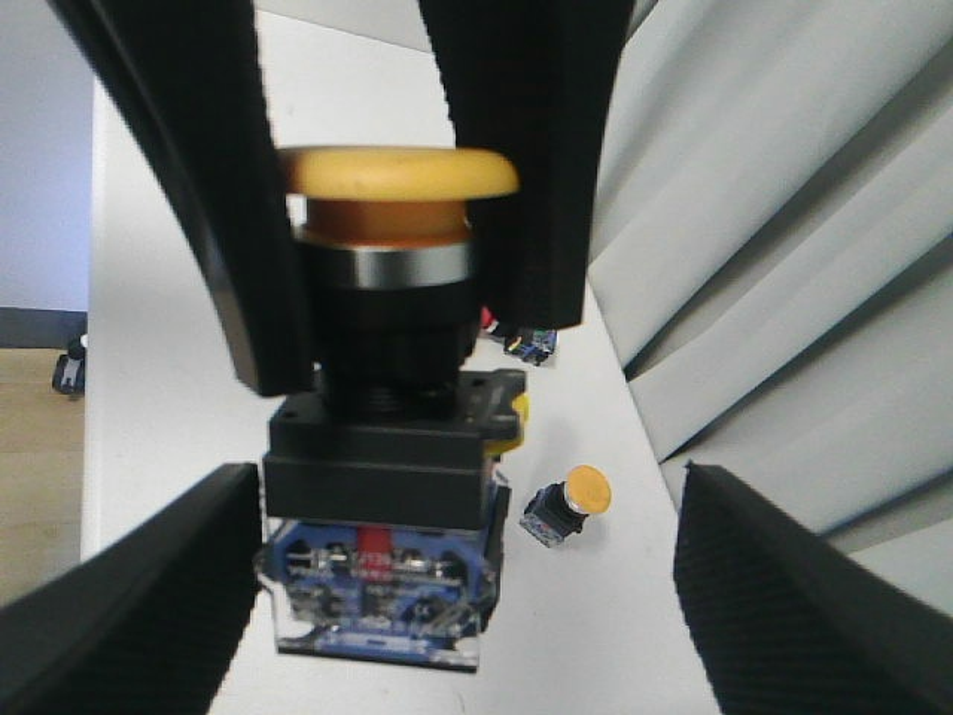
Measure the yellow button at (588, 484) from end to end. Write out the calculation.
Physical size ≈ 3.5 cm
Endpoints: (588, 466), (588, 513)
Apparent size = 513 - 466 = 47 px
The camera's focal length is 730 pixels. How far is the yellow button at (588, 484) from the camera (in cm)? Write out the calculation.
Distance from the camera = focal length · physical size / apparent size = 730 · 3.5 / 47 = 54.4 cm
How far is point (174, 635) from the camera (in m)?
0.09
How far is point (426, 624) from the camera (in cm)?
10.7
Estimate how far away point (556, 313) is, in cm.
11.3
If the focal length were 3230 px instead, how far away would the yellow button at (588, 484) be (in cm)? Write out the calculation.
Distance from the camera = focal length · physical size / apparent size = 3230 · 3.5 / 47 = 240.5 cm
